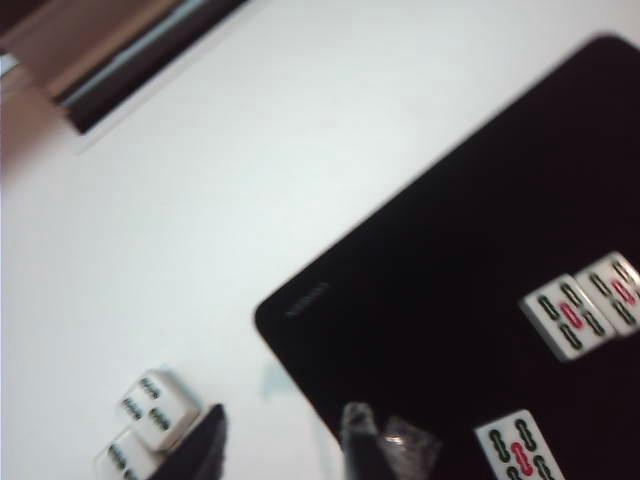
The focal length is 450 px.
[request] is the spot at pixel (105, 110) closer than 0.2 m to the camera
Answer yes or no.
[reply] No.
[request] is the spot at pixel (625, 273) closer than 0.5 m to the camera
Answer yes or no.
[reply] Yes.
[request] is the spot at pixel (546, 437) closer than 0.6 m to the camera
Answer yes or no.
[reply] Yes.
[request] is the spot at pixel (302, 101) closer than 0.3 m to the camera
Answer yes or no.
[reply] No.
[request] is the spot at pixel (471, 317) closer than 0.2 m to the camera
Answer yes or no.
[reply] No.
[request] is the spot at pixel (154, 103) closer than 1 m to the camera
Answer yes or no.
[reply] Yes.
